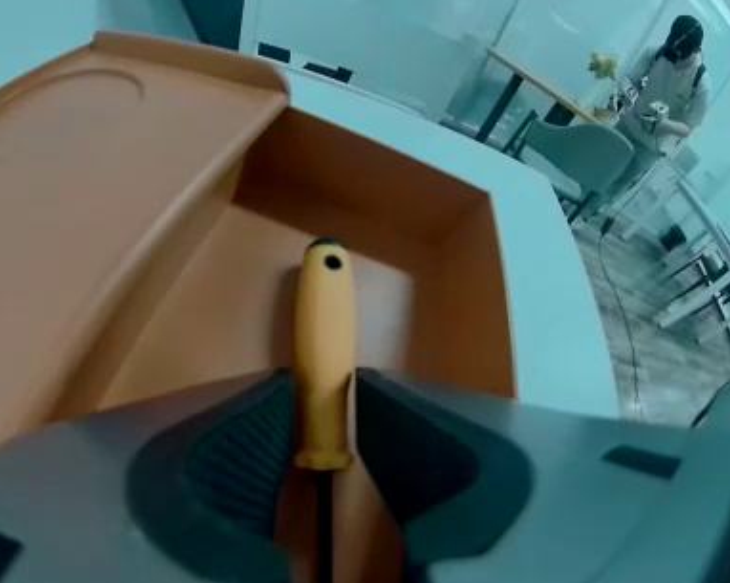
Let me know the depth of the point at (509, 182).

~0.287 m

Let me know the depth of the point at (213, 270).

~0.129 m

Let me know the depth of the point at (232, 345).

~0.119 m

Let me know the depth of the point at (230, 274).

~0.132 m

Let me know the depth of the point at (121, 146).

~0.076 m

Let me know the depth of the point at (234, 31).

~0.491 m

